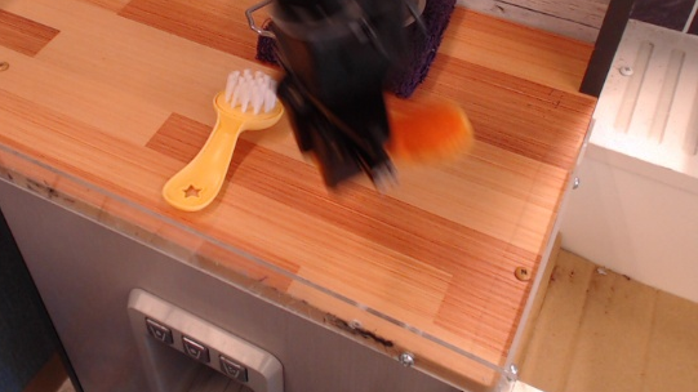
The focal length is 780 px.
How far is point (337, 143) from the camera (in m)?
0.345
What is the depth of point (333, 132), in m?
0.349
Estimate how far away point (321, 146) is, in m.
0.358
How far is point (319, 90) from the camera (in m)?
0.341
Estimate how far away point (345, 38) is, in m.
0.328
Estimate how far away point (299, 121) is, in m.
0.389
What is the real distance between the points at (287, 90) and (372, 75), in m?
0.047
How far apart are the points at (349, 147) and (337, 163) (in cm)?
0.9
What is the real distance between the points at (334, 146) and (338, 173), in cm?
1.9
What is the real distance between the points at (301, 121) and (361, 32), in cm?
7.5
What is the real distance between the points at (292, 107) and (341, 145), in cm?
4.3
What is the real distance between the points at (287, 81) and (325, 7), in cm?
7.4
